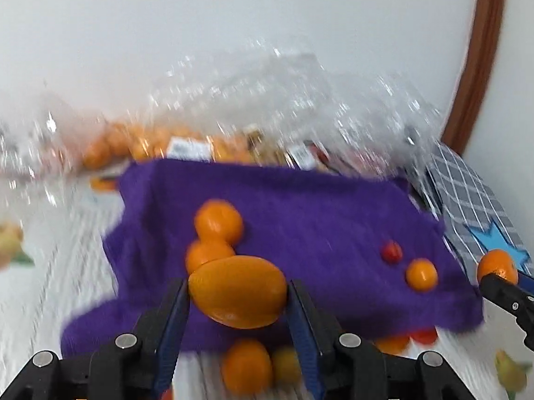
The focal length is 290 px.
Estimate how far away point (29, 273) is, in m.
0.200
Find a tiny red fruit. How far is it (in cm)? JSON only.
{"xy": [390, 252], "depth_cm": 27.5}
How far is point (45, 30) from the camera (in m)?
0.299
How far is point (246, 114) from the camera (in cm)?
40.8
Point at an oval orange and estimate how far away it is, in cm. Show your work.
Location: (240, 292)
Edges: (189, 292), (286, 292)
Apparent size = 286 - 189 = 97 px
Actual size: about 3.9 cm
Distance = focal length * actual size / apparent size = 290 * 3.9 / 97 = 11.7 cm
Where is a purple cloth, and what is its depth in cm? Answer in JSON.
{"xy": [323, 227], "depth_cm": 31.5}
